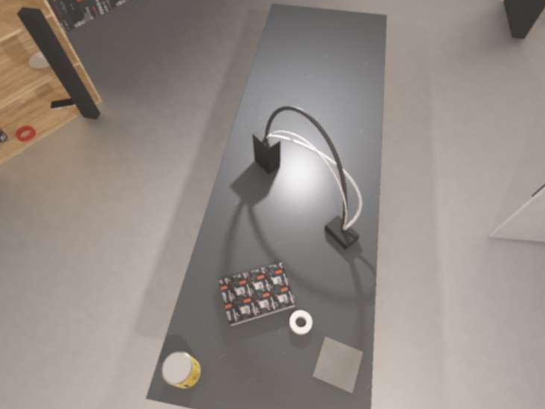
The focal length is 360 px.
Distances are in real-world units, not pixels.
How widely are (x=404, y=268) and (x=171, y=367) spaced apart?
4.413 ft

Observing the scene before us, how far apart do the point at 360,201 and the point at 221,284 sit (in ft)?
1.55

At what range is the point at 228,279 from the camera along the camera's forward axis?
3.462ft

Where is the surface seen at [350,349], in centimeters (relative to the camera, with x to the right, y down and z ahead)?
(21.0, 38.9, 97.7)

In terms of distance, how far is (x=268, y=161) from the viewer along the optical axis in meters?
1.21

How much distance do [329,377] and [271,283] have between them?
28.8cm

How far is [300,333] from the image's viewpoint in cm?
98.8

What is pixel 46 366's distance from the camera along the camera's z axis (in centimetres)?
163.6

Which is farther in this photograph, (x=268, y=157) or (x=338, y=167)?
(x=268, y=157)

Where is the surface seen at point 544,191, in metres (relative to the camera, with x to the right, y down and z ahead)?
(1.156, -0.055, 1.536)

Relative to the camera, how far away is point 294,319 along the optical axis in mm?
1004

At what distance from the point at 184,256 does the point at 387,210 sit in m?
1.13

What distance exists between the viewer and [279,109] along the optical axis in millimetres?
1041

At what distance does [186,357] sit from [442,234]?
1559mm

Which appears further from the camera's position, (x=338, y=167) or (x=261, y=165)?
(x=261, y=165)

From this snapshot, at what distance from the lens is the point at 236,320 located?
99.7 cm

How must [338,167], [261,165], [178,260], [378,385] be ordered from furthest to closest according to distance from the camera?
1. [178,260]
2. [378,385]
3. [261,165]
4. [338,167]

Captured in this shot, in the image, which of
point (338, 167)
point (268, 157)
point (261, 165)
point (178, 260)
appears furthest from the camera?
point (178, 260)

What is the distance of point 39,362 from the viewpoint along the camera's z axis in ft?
5.39

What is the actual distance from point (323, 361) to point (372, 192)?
56.6 centimetres

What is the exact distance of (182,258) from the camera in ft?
6.20

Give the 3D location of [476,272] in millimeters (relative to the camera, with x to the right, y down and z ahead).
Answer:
(1035, 344, 1834)
